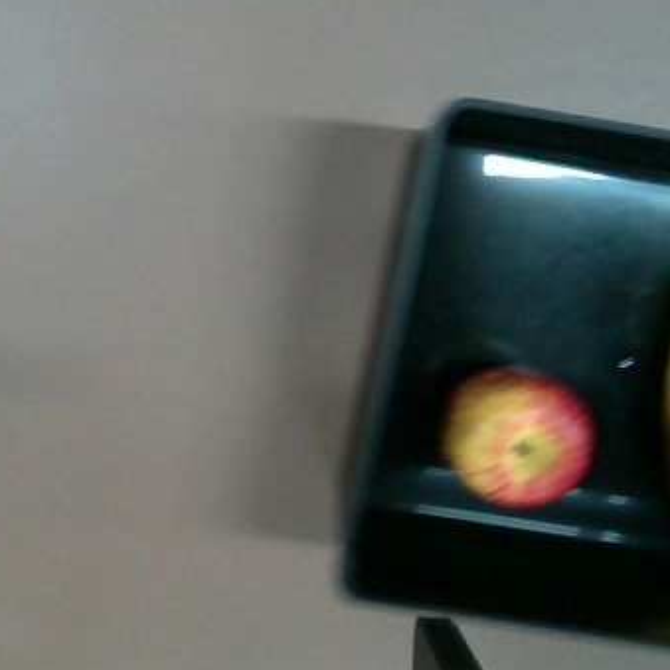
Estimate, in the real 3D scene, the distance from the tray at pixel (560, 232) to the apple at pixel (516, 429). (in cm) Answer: It comes to 12.1 cm.
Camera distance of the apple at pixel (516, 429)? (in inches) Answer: The camera is 15.3 in from the apple at pixel (516, 429).
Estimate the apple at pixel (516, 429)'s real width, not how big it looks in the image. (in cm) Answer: 7.6 cm, roughly.
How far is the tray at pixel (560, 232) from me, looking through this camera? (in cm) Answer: Roughly 42.7 cm.
